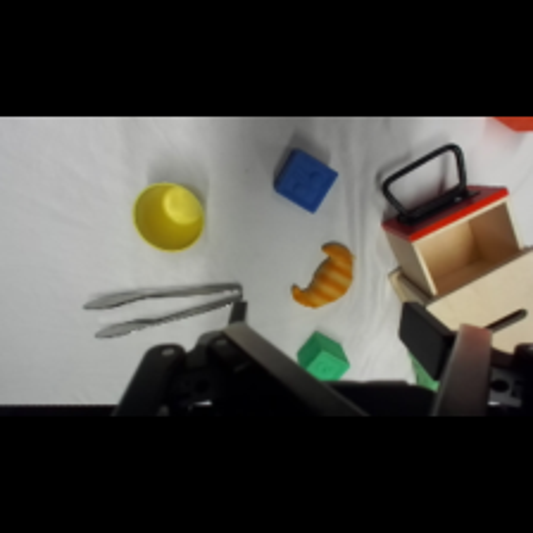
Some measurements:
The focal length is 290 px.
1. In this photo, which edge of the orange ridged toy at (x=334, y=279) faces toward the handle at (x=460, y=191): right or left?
right
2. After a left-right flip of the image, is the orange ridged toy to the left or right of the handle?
right
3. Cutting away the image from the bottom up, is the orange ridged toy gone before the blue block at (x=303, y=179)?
yes
